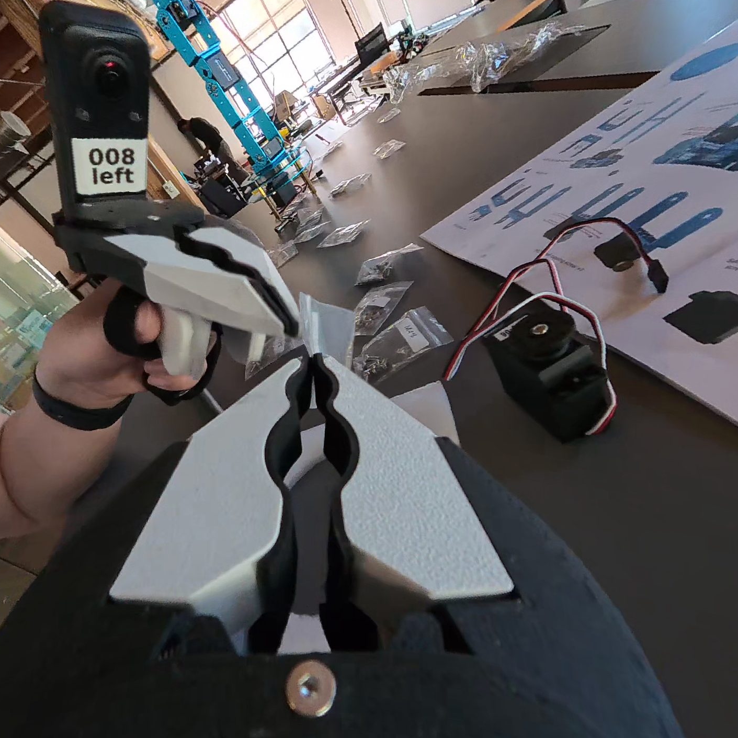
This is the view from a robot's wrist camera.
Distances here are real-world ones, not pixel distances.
- Straight-line distance, the point at <682, 603> to the point at <12, 287>?
- ~4397 millimeters.
- What is the depth value of the point at <682, 603>?
- ~124 millimeters.
- So how far is the point at <712, 604> from the point at <229, 429>?
- ~136 millimeters.
- Say which is nearer to the lens: the point at <712, 604> or the point at <229, 429>.
- The point at <229, 429>.
- Please identify which of the point at <35, 356> and the point at <339, 315> is nearest the camera.
- The point at <339, 315>.
- In terms of distance to the camera, which is greater: the point at <12, 287> or the point at <582, 533>?
- The point at <12, 287>.
